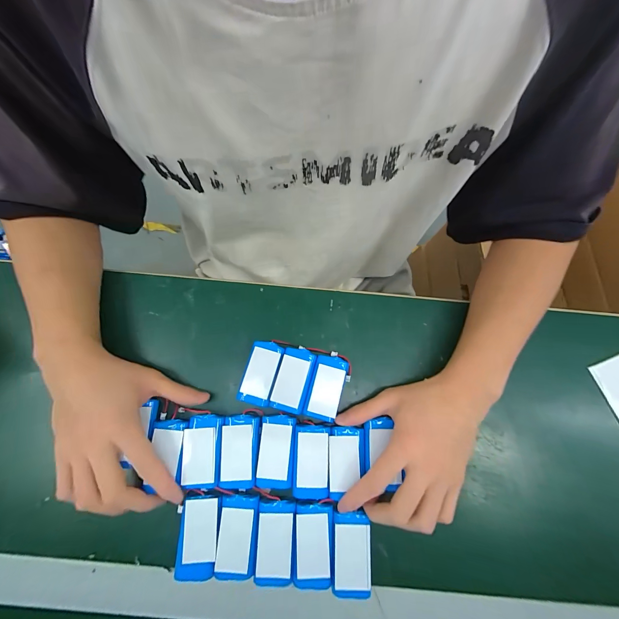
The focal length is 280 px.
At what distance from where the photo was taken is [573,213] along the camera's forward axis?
0.925 feet

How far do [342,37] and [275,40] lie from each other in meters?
0.037

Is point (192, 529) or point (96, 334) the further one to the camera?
point (96, 334)

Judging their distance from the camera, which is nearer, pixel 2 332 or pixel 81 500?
pixel 81 500

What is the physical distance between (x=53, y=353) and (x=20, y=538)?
189 millimetres

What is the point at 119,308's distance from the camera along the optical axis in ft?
1.086

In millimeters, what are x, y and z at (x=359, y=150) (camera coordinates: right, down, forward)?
(40, -125, 223)

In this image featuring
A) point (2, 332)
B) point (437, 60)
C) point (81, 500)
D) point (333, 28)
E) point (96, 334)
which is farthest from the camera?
point (2, 332)

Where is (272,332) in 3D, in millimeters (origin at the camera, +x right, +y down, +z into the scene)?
(-45, 28, 338)

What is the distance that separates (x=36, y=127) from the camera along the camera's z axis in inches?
9.15

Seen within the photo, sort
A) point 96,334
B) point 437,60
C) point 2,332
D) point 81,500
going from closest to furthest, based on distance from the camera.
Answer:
1. point 437,60
2. point 81,500
3. point 96,334
4. point 2,332

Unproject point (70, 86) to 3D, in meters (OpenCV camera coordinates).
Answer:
(-0.168, -0.156, 0.197)

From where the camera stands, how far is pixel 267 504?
0.278 m

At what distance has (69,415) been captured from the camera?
26.2 cm

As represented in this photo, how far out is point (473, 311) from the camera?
327 millimetres

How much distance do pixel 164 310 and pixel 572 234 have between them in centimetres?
45.9

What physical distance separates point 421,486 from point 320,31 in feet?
1.104

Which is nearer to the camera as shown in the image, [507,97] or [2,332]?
[507,97]

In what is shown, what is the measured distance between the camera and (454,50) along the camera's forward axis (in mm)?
176

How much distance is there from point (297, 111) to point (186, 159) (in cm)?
9.7

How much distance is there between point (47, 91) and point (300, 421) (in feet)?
1.131

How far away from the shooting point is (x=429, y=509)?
9.88 inches

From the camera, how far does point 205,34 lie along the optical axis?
15.5 cm
